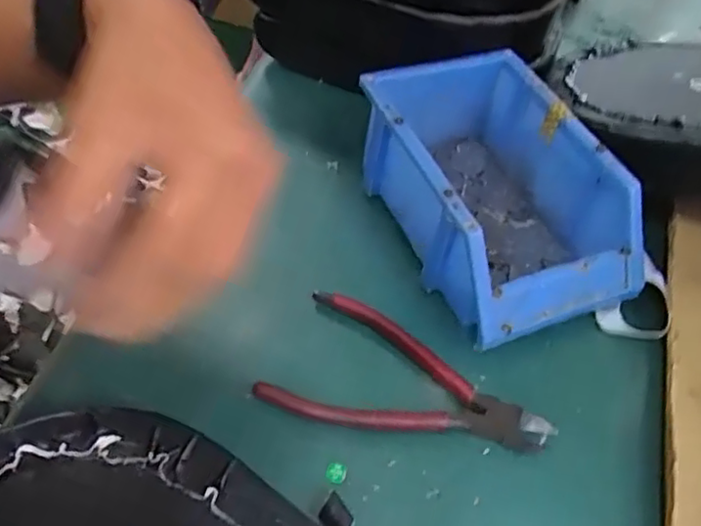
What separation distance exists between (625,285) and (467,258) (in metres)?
0.11

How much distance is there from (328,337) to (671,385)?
0.20m

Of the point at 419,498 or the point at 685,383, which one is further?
the point at 685,383

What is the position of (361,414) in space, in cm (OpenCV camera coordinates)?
(0.6, 7.9, 33.8)

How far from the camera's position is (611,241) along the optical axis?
38.8 centimetres

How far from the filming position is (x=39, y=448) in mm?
265

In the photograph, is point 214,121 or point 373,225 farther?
point 373,225

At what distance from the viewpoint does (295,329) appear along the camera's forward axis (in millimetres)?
376

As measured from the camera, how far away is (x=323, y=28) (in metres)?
0.47

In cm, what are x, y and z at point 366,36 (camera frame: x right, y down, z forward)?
(1.1, -15.8, 45.0)

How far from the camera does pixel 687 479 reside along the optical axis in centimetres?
32.9

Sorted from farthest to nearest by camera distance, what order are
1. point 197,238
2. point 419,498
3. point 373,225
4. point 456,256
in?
point 373,225
point 456,256
point 419,498
point 197,238

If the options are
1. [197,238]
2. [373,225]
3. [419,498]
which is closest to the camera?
[197,238]

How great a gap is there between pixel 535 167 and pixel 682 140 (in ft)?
0.30

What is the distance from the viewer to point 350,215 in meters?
0.44

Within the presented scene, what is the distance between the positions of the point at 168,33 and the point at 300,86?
0.30 m

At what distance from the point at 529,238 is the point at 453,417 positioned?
146 millimetres

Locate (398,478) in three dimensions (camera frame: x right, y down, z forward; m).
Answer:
(0.024, 0.109, 0.326)

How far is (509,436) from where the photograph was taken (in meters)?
0.34

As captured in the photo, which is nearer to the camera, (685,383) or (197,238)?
(197,238)

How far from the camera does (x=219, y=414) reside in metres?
0.34

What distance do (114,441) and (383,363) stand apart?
155 mm

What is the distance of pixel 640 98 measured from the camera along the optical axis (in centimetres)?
49.9
